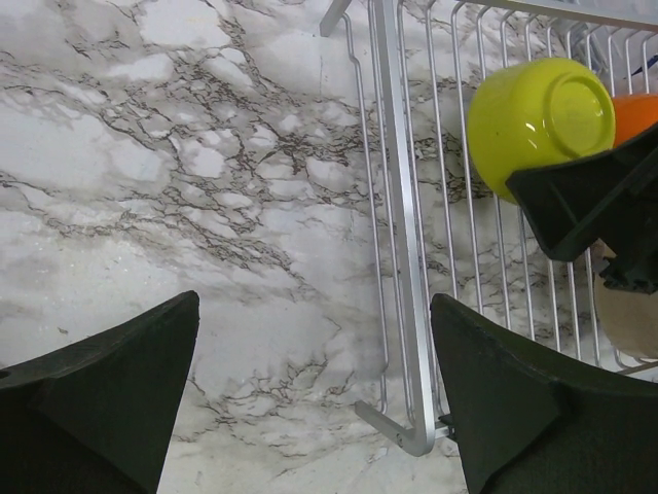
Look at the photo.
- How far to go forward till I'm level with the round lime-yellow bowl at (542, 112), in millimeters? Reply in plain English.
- The along-axis distance from the fingertips to the round lime-yellow bowl at (542, 112) works out to 163 millimeters.
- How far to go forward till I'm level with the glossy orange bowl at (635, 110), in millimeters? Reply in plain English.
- The along-axis distance from the fingertips to the glossy orange bowl at (635, 110) works out to 212 millimeters.
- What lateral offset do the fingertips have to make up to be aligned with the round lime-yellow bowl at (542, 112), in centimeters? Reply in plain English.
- The lateral move that lines the hand up with the round lime-yellow bowl at (542, 112) is 14.8 centimeters to the right.
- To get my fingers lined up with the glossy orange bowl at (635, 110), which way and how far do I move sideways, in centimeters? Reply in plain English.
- Centering the tool tip on the glossy orange bowl at (635, 110) calls for a sideways translation of 25.2 centimeters to the right.
